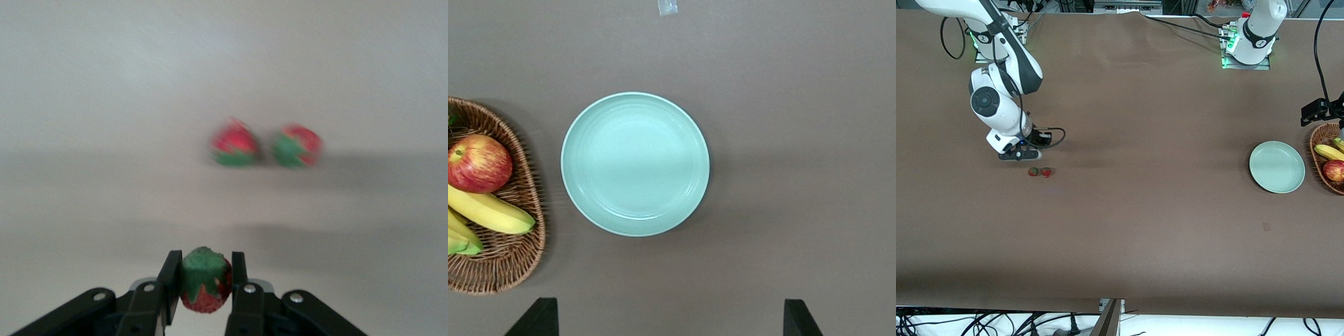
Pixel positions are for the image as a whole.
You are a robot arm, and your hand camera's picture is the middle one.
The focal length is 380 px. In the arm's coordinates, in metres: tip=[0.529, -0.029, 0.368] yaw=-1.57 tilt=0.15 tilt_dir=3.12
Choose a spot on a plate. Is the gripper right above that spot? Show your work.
Plate: pixel (635, 163)
Going straight down, the gripper lands at: (689, 145)
Error right in the image ≈ -0.075 m
Error up in the image ≈ -0.026 m
Image right, in the arm's axes = (cos(yaw), sin(yaw)) = (cos(-1.57), sin(-1.57)) = (0.001, -1.000)
Image up, in the arm's axes = (-sin(yaw), cos(yaw)) = (1.000, 0.001)
Move = error right × image right + error up × image up = -0.075 × (0.001, -1.000) + (-0.026) × (1.000, 0.001) = (-0.026, 0.075) m
Goal = tip + move = (0.529, -0.029) + (-0.026, 0.075) = (0.503, 0.046) m
Distance to move = √((-0.026)² + 0.075²) = 0.079 m
Lined up (within 0.02 m)? 0.079 ≥ 0.02, so no
